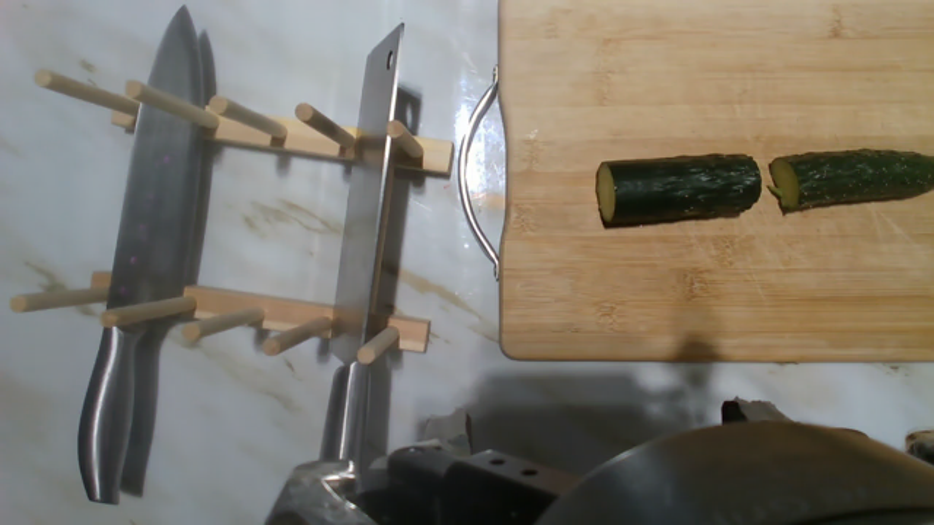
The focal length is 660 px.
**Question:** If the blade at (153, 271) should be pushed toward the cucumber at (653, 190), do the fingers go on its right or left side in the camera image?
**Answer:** Left.

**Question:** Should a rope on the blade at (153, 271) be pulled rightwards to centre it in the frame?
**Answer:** Yes.

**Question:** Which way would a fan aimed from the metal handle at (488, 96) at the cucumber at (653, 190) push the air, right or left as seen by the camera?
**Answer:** Right.

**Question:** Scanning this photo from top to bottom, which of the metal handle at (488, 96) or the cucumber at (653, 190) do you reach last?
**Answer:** The cucumber.

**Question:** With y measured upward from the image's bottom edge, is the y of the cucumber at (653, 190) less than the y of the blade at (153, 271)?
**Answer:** No.

